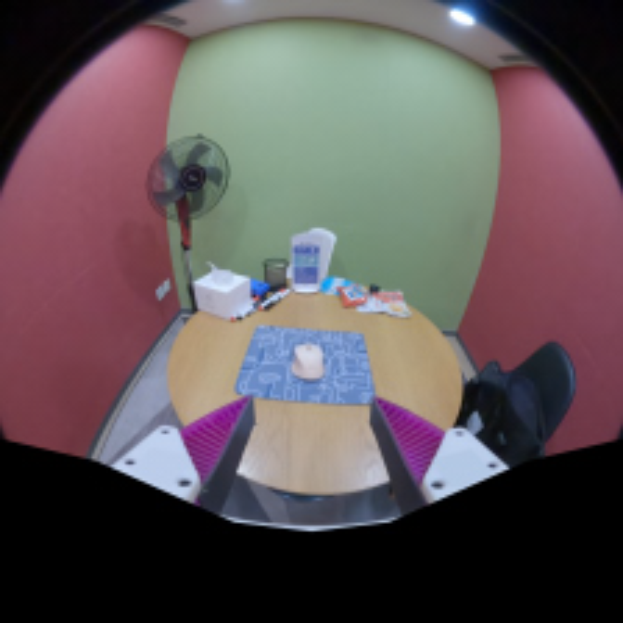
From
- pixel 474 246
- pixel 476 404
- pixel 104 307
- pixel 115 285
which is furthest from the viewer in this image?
pixel 474 246

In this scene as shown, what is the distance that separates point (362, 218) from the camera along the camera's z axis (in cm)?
146.3

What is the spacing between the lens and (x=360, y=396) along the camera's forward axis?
485 mm

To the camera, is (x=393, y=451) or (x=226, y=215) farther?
(x=226, y=215)

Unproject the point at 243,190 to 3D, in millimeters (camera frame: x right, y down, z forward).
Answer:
(-439, -770, 1382)

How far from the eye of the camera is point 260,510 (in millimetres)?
787

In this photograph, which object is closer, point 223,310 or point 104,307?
point 223,310

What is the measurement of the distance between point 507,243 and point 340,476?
1.733 metres

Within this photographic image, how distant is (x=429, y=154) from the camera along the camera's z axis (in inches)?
46.53

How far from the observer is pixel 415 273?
164.5 centimetres

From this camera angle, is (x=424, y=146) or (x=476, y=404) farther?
(x=424, y=146)

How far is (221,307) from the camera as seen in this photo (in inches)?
26.79

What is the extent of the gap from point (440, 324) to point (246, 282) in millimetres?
1751

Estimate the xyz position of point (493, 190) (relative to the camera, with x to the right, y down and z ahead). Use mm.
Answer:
(1339, -885, 1227)

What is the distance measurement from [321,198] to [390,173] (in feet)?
1.565

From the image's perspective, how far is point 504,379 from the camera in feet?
2.038

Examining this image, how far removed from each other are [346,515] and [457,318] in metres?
1.749

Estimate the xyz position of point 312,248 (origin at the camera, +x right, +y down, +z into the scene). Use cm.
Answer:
(0.3, -20.7, 79.8)

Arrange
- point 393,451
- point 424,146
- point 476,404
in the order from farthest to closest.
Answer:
point 424,146 → point 476,404 → point 393,451

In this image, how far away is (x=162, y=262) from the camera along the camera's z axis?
1529 millimetres

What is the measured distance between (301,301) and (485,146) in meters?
1.727

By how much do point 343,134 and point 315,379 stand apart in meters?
1.389

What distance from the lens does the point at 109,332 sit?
1027 mm
